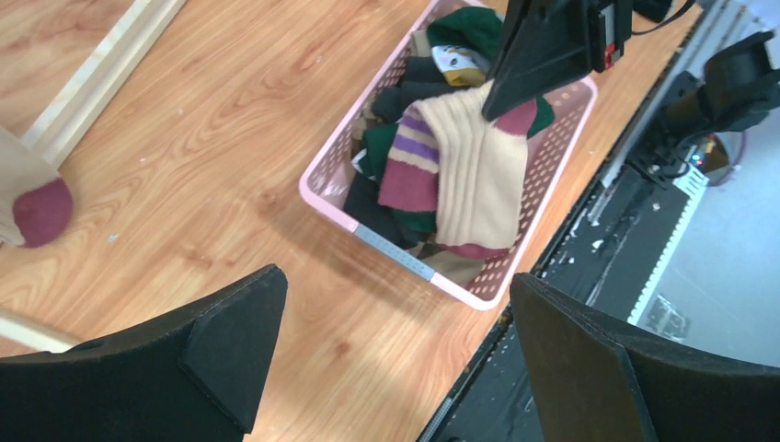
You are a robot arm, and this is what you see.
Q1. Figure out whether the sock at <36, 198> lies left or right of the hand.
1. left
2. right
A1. 1

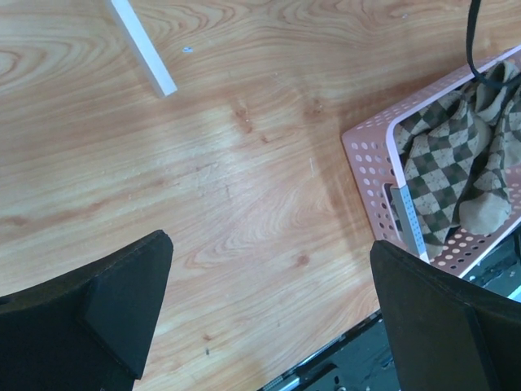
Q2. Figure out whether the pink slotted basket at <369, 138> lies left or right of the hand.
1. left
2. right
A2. 2

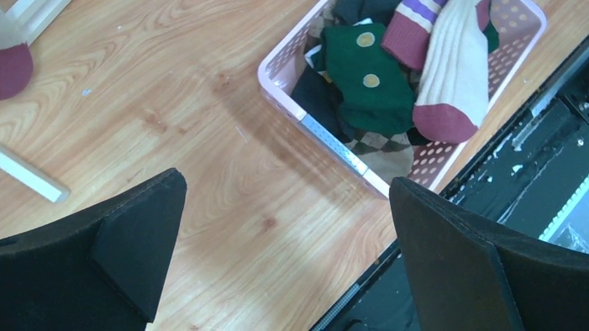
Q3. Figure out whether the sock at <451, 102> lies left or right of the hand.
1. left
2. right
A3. 2

